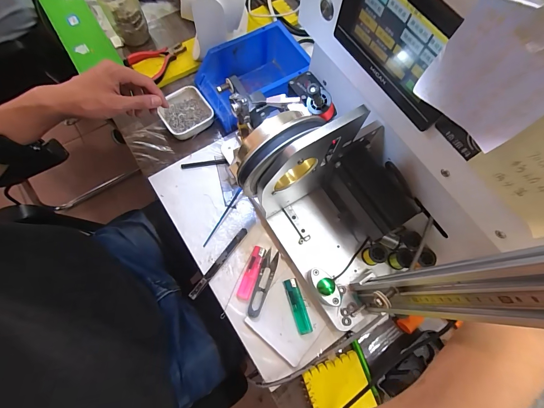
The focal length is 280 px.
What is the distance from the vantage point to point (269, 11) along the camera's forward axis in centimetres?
61.0

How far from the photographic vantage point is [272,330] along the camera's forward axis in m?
0.405

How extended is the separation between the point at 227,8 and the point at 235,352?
23.53 inches

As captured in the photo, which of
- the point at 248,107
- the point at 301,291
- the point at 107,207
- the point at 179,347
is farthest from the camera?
the point at 107,207

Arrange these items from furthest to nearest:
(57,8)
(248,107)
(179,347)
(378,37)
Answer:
1. (57,8)
2. (179,347)
3. (248,107)
4. (378,37)

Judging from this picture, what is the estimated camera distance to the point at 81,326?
1.127ft

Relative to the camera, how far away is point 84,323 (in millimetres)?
356

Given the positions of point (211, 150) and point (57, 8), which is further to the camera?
point (57, 8)

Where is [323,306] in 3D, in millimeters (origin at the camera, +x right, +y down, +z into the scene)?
(74, 148, 403)

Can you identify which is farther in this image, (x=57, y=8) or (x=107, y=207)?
(x=107, y=207)

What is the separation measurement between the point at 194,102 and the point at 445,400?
53.3 centimetres

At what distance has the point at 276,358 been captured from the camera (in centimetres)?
39.3

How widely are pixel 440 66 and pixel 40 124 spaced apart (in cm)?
44.9

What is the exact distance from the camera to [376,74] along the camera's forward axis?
0.873ft

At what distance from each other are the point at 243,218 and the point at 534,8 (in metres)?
0.384

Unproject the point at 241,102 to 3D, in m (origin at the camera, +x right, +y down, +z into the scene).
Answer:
(-0.039, -0.130, 0.357)

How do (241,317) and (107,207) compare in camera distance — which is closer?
(241,317)

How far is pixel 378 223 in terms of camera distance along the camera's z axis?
343mm

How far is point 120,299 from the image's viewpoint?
1.440ft

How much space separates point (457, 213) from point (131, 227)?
56.1 cm

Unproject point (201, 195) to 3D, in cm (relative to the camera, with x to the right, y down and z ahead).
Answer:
(-11.9, -1.5, 47.2)

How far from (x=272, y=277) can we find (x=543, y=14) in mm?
382

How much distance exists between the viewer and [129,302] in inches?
17.65
